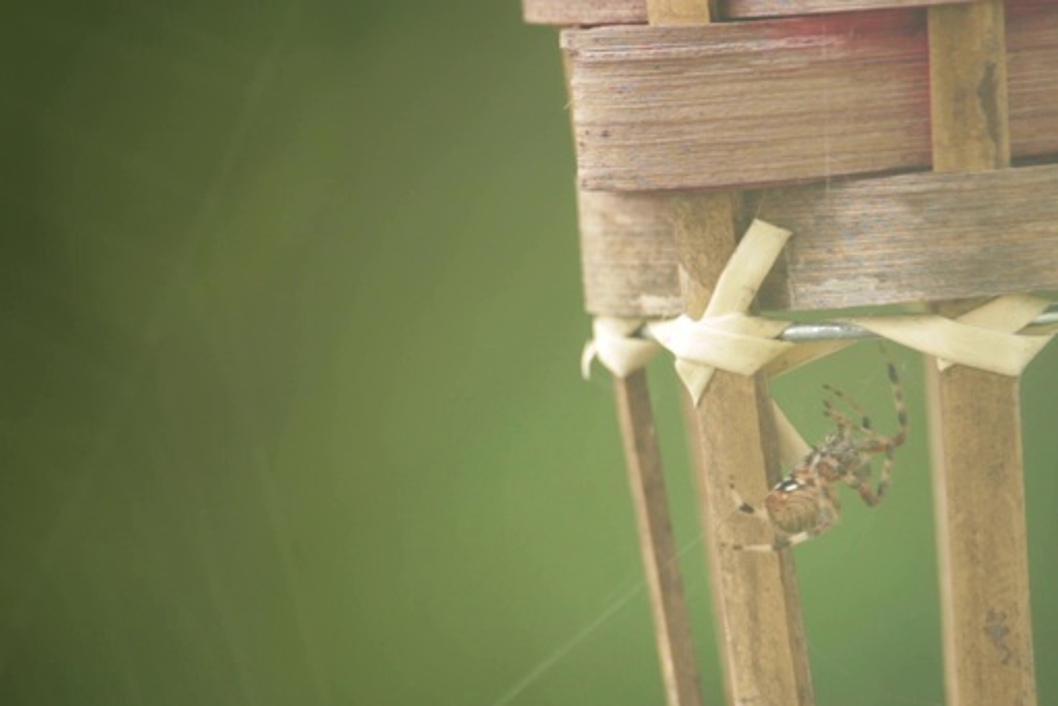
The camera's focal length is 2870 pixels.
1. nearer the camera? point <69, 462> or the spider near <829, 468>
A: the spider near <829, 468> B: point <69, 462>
A: the spider near <829, 468>
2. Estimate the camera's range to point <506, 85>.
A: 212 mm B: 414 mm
B: 414 mm
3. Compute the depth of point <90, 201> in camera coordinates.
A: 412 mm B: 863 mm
A: 412 mm
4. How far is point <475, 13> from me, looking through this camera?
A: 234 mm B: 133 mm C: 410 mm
C: 410 mm
